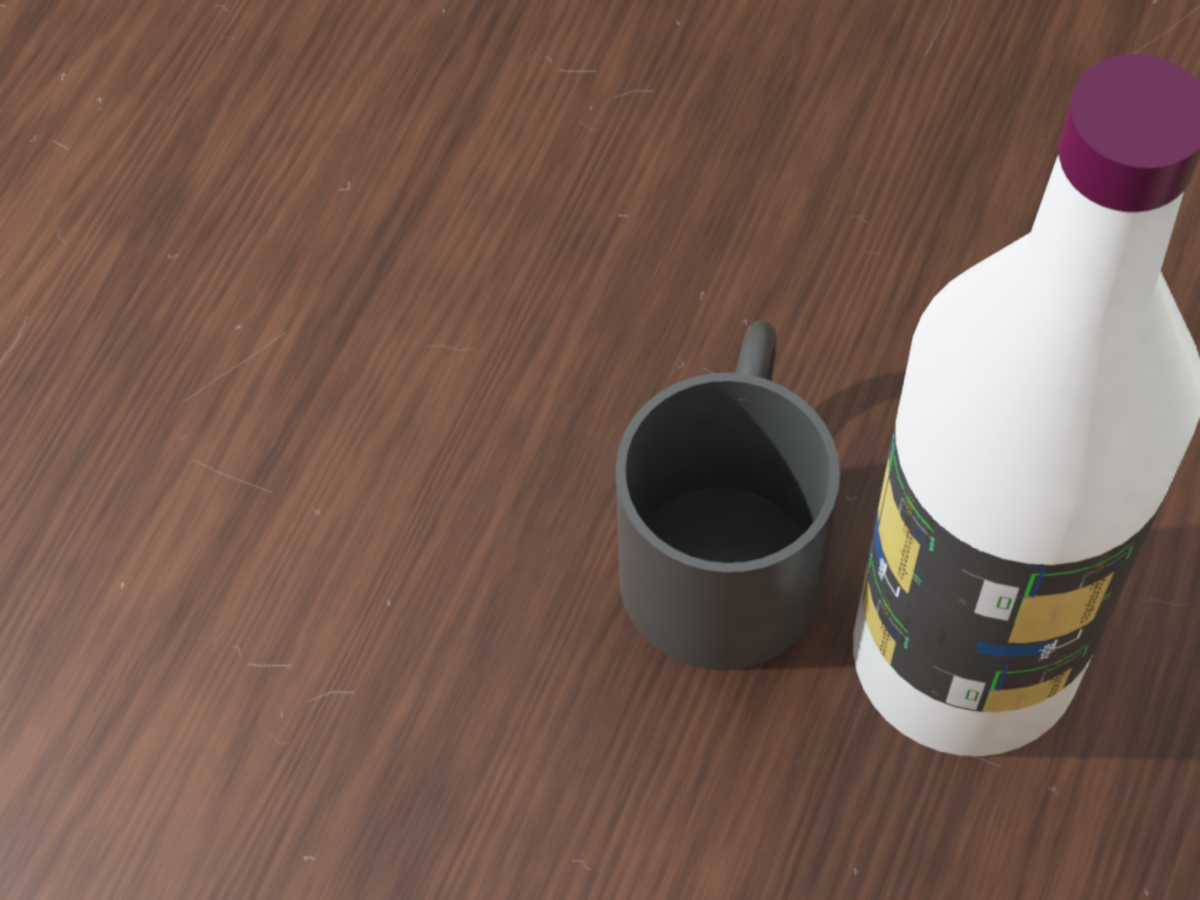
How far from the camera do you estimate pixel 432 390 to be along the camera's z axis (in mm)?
798

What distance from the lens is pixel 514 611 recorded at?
2.487 feet

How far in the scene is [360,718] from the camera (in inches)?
29.19

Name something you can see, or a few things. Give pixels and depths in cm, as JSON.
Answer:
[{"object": "bottle", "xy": [1037, 434], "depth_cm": 55.4}]

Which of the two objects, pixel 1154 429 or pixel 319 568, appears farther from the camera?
pixel 319 568

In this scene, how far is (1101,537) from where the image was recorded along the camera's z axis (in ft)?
1.93

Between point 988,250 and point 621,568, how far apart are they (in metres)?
0.19

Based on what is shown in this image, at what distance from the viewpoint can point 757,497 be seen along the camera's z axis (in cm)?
77.1

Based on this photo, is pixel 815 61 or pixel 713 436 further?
pixel 815 61

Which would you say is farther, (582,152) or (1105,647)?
(582,152)

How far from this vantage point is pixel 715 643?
2.383 ft

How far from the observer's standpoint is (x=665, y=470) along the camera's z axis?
0.75m

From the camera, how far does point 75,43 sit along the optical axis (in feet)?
2.86

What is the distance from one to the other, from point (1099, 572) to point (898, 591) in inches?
2.71

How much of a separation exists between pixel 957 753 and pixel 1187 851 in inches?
3.08

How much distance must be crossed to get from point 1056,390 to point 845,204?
29.7cm

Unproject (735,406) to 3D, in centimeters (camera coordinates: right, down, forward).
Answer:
(4.4, -1.4, 72.1)

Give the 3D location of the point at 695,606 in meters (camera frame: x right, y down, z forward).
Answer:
(0.030, 0.049, 0.703)
